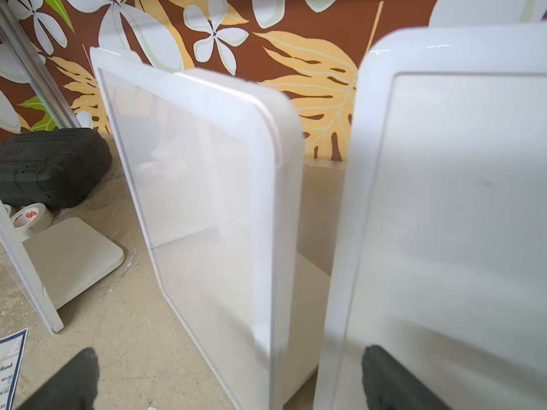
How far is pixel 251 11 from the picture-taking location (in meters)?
0.34

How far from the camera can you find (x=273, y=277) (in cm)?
10.0

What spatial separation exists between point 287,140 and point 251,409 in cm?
18.0

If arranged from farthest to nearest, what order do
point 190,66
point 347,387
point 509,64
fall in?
point 190,66
point 347,387
point 509,64

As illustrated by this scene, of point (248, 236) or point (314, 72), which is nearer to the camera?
point (248, 236)

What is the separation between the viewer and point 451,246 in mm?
106

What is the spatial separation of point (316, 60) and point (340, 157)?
13.3 centimetres

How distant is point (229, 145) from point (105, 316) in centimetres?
27.5

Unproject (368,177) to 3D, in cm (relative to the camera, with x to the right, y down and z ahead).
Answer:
(3.3, -0.9, 10.8)

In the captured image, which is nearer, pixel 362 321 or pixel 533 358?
pixel 533 358

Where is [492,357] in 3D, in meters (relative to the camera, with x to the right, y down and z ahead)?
(0.079, 0.052, 0.117)

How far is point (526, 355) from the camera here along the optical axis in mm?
111

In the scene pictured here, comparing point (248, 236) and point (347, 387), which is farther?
point (347, 387)

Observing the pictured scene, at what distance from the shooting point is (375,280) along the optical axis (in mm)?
127

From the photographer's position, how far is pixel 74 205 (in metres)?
0.40

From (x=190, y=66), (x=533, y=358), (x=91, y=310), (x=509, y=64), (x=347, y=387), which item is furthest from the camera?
(x=190, y=66)

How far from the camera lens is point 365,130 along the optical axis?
3.99 inches

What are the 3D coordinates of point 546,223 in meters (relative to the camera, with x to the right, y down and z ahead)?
(0.075, 0.005, 0.091)

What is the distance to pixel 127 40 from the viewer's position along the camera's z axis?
0.43 metres

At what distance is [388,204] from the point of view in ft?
0.36

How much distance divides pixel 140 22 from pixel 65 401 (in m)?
0.48

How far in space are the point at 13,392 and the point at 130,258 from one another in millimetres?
156
